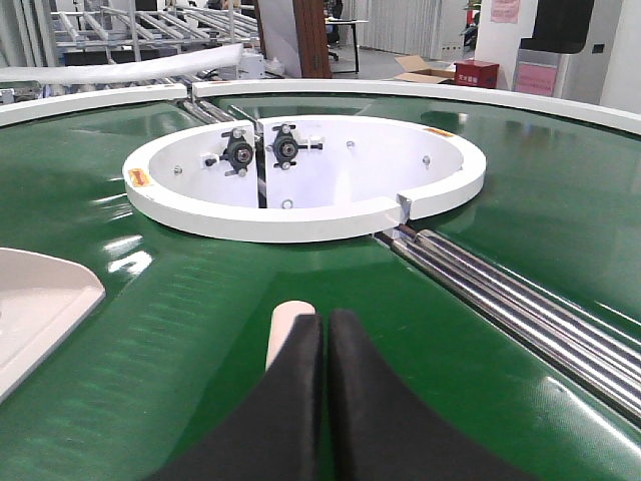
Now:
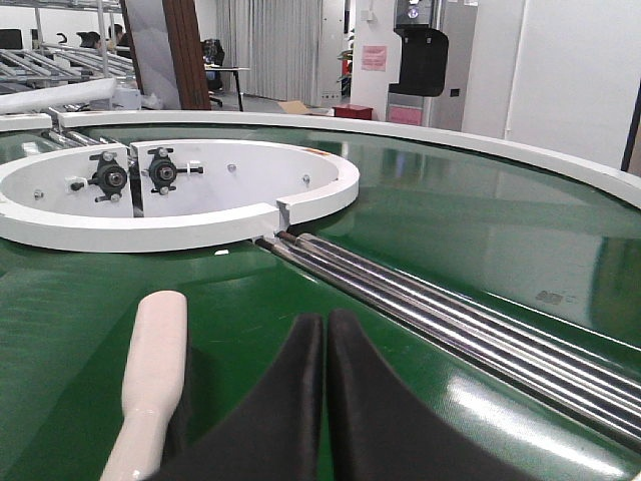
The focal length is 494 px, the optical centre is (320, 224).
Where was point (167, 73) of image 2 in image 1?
[290, 38]
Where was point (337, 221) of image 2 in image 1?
[458, 215]
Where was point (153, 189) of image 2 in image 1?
[276, 164]
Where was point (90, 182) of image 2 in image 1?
[221, 158]
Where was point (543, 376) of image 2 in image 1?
out of view
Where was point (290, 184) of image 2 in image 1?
[410, 165]
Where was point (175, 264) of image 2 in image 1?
[300, 257]
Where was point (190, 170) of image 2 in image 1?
[311, 147]
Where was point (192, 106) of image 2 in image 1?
[312, 71]
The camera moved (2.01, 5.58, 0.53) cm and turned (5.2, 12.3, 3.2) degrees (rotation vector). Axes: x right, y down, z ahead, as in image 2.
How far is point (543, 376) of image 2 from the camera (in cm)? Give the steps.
Same point in image 1: out of view, so can't triangulate
Depth ≈ 41.6 cm
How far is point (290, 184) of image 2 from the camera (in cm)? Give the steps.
Same point in image 1: (410, 165)
Lens distortion: small
Corrected for the turn = (410, 165) rotated by (-5.2, -12.3, -3.2) degrees = (301, 209)
Parallax in y = 209 - 184 = 25 px
Pixels from centre = 209 - 224 = -15 px
Depth = (focal length · move down - pixels from centre · move ahead) / parallax = (494 · 5.58 - (-15) · 0.53) / 25 = (2756.52 - (-7.95)) / 25 = 2764.47 / 25 = 110.6 cm
